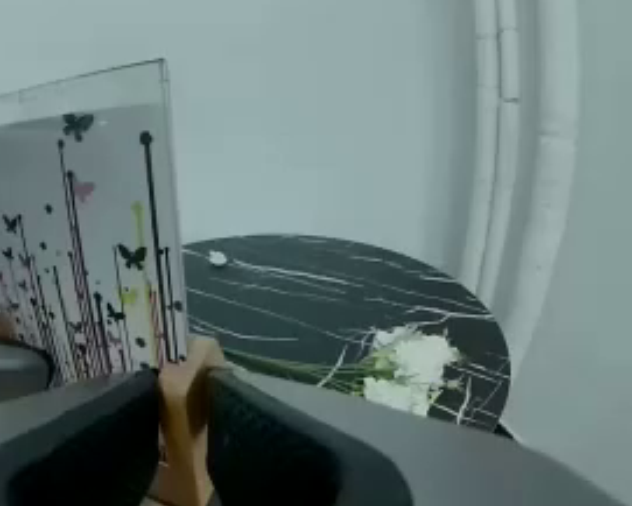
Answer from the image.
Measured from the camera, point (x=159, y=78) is 83mm away.
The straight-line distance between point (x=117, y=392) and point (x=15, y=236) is 71mm.
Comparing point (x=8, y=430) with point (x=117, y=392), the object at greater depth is point (x=117, y=392).
